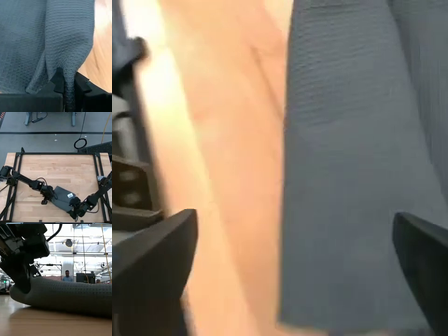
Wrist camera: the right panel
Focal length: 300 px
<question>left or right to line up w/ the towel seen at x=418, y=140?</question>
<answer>right</answer>
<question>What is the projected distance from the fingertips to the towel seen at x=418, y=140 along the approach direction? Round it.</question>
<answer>6 centimetres</answer>
